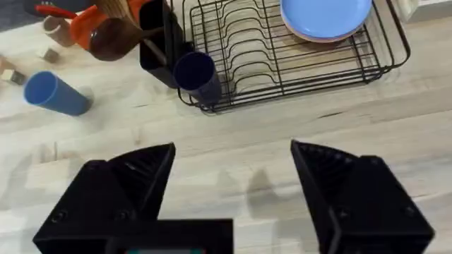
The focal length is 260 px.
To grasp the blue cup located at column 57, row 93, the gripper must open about 63 millimetres.
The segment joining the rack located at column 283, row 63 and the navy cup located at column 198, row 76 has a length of 187 millimetres.
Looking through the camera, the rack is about 554 millimetres away.
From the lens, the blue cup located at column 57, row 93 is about 523 millimetres away.
